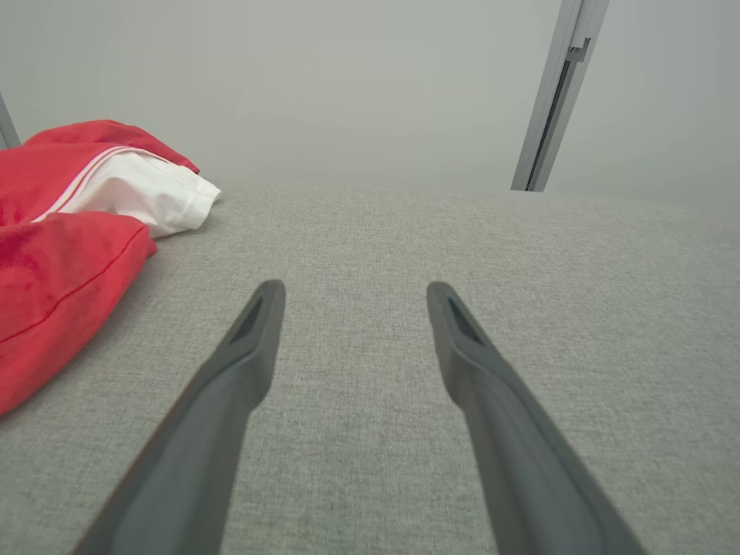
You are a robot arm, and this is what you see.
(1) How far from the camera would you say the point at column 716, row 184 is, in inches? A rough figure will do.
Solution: 27 in
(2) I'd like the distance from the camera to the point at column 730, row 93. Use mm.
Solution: 581 mm
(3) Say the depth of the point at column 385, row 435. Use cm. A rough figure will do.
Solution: 17 cm
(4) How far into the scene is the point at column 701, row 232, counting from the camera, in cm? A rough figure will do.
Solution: 33 cm
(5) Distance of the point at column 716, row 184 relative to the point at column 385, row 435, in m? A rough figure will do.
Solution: 0.85 m
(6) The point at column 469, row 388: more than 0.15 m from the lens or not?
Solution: No
